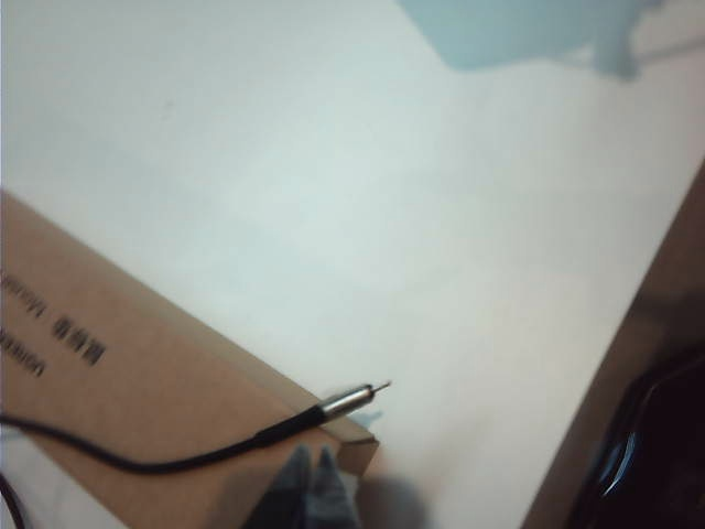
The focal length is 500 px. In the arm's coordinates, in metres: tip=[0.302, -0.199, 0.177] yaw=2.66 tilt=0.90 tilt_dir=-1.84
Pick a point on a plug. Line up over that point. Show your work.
Plug: pixel (355, 395)
Where the gripper would land: (421, 463)
Gap right in the image ≈ -0.012 m
Gap up in the image ≈ 0.022 m
Image right, in the arm's axes = (cos(yaw), sin(yaw)) = (cos(2.66), sin(2.66)) = (-0.886, 0.463)
Image up, in the arm's axes = (-sin(yaw), cos(yaw)) = (-0.463, -0.886)
Move = gap right × image right + gap up × image up = -0.012 × (-0.886, 0.463) + 0.022 × (-0.463, -0.886) = (0.000, -0.025) m
Target = tip + move = (0.302, -0.199) + (0.000, -0.025) = (0.302, -0.224) m
Length of the move = √(0.000² + (-0.025)²) = 0.025 m
Lined up before moving (within 0.02 m)? 0.025 ≥ 0.02, so no
